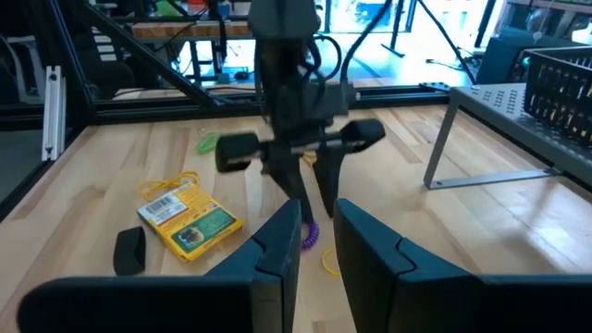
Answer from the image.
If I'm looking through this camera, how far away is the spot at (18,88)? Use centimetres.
~198.5 centimetres
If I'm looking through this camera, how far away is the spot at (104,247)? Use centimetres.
~30.9 centimetres
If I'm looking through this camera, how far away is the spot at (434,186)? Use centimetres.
~39.8 centimetres
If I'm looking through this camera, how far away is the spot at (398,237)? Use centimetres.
~7.6 centimetres
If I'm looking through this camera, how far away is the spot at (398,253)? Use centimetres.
~6.7 centimetres
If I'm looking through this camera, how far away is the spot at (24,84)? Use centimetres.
~198.6 centimetres
